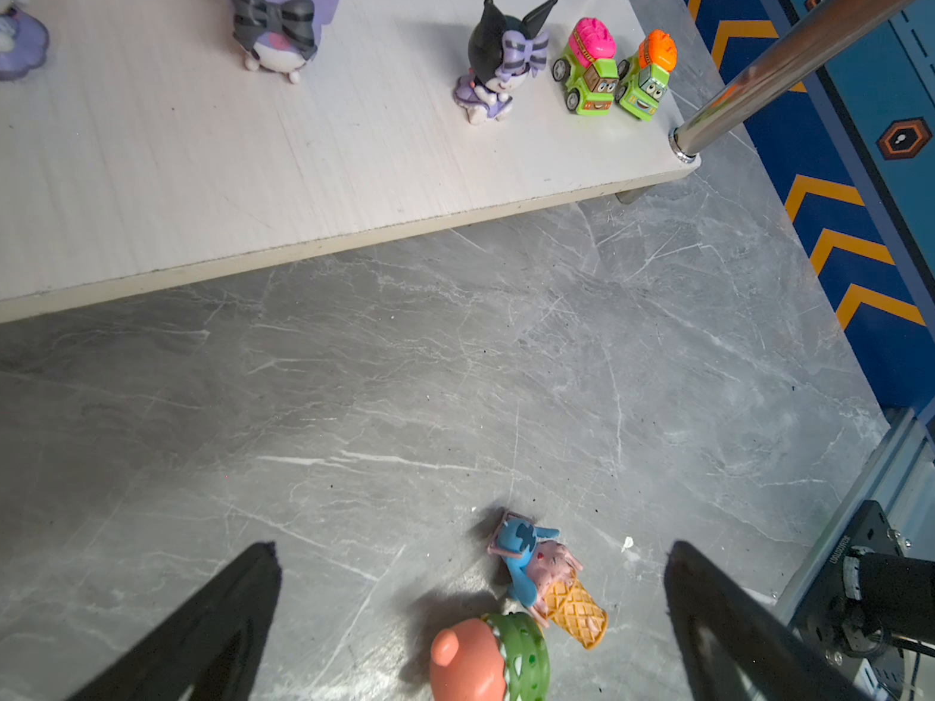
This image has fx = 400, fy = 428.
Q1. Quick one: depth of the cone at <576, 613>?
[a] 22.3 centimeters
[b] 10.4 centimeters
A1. a

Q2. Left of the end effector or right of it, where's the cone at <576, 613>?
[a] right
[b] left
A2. a

